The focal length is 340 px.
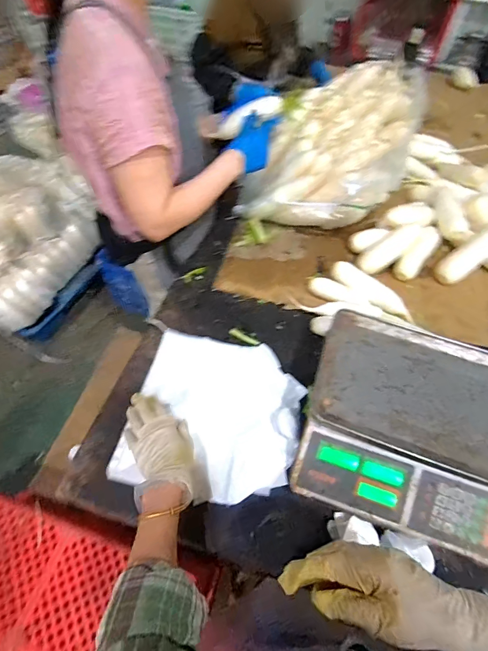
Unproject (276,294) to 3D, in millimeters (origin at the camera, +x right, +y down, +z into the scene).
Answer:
(79, -75, 811)

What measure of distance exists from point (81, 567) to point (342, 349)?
25.26 inches

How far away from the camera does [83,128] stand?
1.854 ft

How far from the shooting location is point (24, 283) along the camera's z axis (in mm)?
1403

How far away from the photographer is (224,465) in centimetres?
55.9

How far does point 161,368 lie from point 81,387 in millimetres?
1057

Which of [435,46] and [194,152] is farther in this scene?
[435,46]

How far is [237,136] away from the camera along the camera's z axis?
0.744 metres

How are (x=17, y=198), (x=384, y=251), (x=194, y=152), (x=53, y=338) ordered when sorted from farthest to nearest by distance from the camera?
(x=53, y=338), (x=17, y=198), (x=384, y=251), (x=194, y=152)

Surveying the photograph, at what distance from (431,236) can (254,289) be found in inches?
18.70

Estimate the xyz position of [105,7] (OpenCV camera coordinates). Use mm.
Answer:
(-205, -469, 502)

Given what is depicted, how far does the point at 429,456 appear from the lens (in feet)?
1.613

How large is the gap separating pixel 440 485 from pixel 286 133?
0.842 m

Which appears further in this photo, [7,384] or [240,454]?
[7,384]

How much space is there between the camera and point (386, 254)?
32.74 inches

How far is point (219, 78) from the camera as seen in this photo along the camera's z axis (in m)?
1.065

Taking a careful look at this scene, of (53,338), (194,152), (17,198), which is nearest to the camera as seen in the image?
(194,152)

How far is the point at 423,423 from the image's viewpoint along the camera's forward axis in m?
0.530

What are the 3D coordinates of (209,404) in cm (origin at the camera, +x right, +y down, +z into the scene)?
(-6.2, 14.5, 62.1)

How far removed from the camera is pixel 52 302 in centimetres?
153.4

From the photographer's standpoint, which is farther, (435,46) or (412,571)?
(435,46)

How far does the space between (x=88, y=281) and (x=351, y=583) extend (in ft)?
5.554

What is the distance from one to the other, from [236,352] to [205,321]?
11.0 cm
